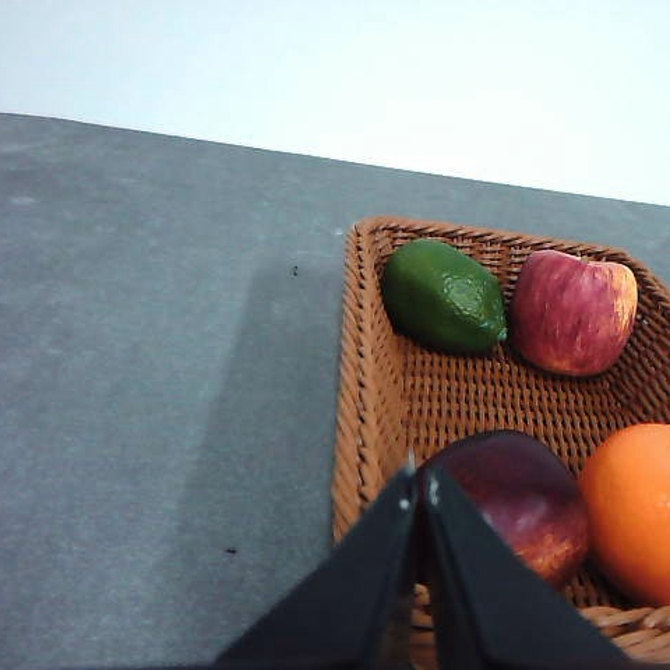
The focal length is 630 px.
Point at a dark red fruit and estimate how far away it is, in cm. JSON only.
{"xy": [521, 500], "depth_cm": 20.6}
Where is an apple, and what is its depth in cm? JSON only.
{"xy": [572, 310], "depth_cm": 34.1}
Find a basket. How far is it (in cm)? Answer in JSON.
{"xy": [367, 419], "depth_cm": 23.0}
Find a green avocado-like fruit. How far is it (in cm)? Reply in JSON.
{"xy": [443, 295], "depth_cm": 35.2}
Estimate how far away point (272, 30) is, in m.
0.629
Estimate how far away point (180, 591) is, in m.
0.231
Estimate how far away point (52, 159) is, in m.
0.562
